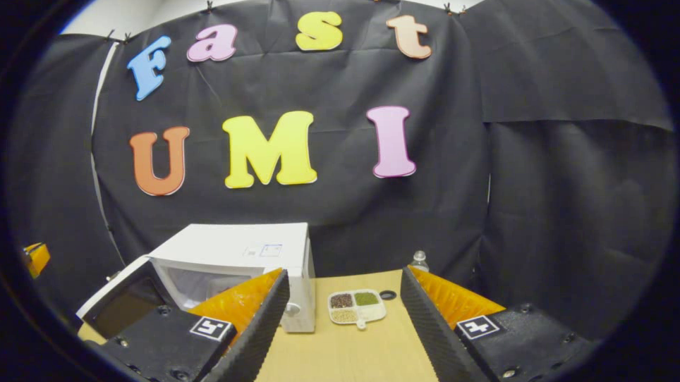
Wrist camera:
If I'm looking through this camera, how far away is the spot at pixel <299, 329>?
460 millimeters.
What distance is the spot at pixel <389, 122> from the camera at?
791 millimeters.
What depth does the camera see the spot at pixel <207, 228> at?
648 millimeters.
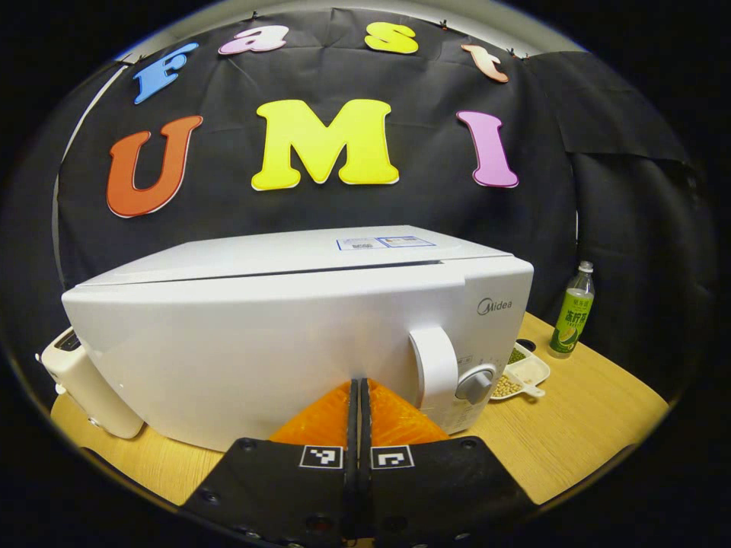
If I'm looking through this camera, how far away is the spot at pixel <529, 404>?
244 millimeters.
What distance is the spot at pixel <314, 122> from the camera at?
462 millimeters.
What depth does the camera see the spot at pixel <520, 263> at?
150 millimeters.
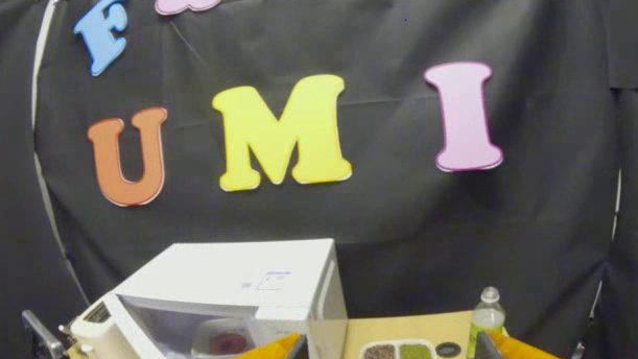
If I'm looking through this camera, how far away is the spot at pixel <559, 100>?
668 millimeters.
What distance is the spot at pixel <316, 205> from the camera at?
857 millimeters.
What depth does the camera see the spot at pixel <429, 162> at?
777 millimeters.
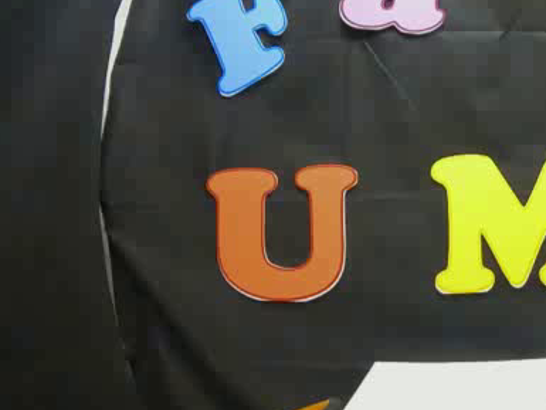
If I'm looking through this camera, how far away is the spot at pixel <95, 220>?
948 millimeters.
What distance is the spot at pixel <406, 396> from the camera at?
528 millimeters.
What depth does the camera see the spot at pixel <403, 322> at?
789 millimeters.
